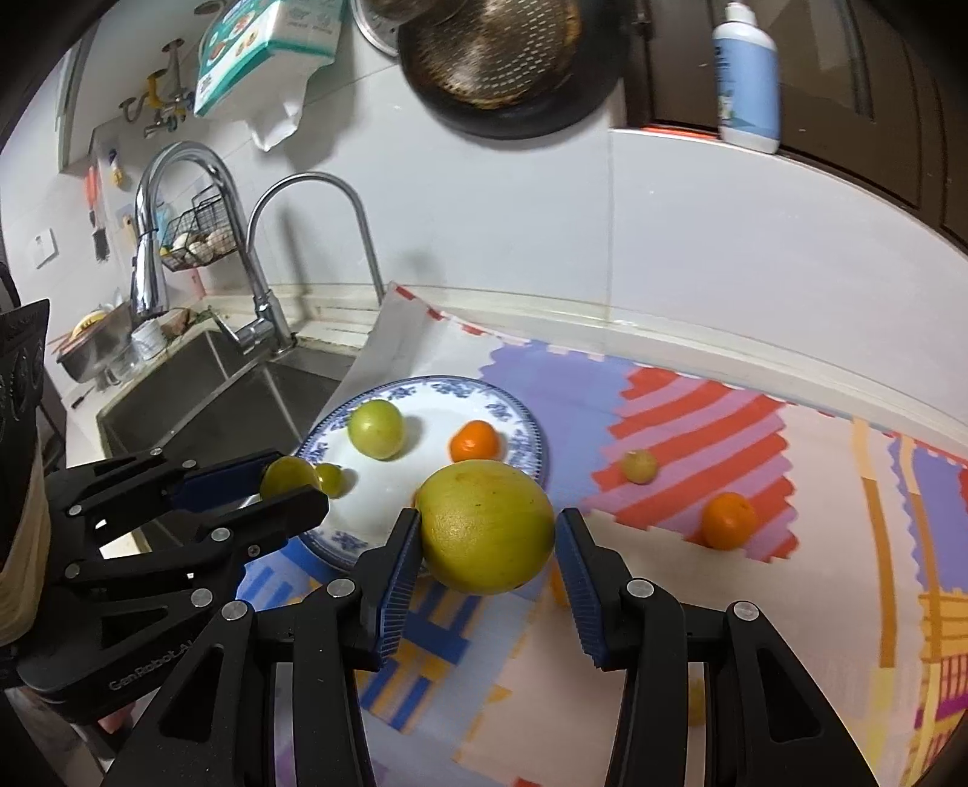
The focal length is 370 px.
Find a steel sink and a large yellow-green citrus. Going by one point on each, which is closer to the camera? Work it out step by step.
Steel sink: at (200, 388), depth ≈ 51.9 cm
Large yellow-green citrus: at (487, 527), depth ≈ 10.9 cm
Depths: 10.9 < 51.9
Closer: large yellow-green citrus
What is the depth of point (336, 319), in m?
0.562
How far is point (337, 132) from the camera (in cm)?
35.1
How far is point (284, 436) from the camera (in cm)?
39.1
